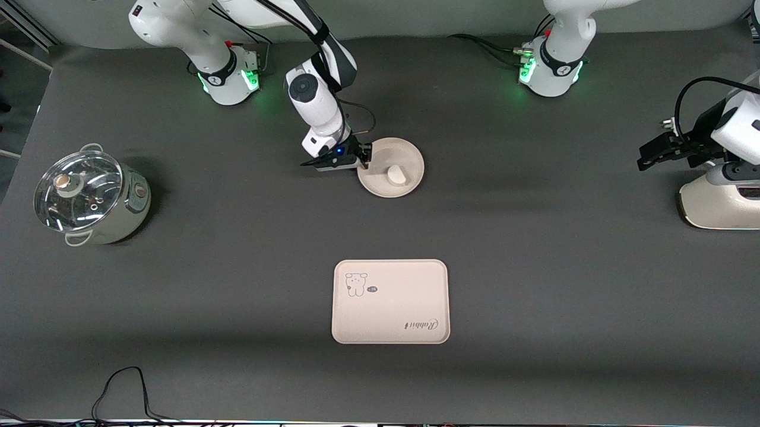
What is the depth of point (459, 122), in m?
1.208
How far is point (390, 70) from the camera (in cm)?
127.7
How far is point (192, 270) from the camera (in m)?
1.079
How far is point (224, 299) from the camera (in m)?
1.044
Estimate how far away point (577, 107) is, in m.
1.207
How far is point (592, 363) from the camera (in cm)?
95.1
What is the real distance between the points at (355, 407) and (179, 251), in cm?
64.7
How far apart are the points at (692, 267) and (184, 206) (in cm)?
141.4
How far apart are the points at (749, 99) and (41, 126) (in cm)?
177.1
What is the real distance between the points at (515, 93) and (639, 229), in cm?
53.8
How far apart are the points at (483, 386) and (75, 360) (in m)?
1.051
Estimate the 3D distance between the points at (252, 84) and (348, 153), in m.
0.495
